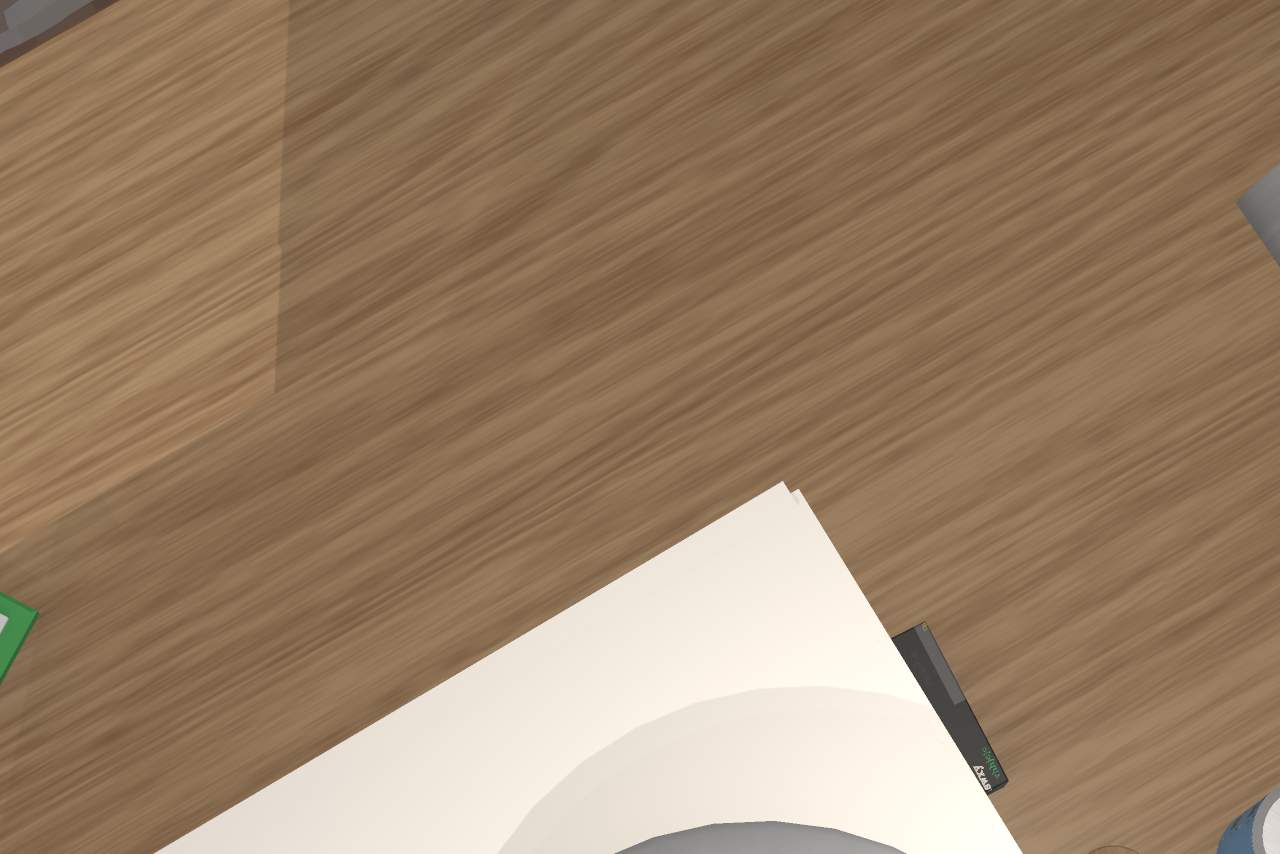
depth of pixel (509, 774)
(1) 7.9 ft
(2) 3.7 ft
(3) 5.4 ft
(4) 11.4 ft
(3)
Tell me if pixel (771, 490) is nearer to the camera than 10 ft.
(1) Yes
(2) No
(1)
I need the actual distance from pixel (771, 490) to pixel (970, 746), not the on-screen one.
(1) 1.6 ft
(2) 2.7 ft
(1)
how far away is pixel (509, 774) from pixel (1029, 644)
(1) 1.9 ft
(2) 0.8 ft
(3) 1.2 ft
(1)
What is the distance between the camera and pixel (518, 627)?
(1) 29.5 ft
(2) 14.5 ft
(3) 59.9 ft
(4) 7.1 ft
(4)
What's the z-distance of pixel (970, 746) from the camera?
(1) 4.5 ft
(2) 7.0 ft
(2)
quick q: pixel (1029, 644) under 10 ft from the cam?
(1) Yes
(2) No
(1)
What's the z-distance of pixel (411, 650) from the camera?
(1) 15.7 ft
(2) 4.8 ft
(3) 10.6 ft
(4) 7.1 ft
(4)
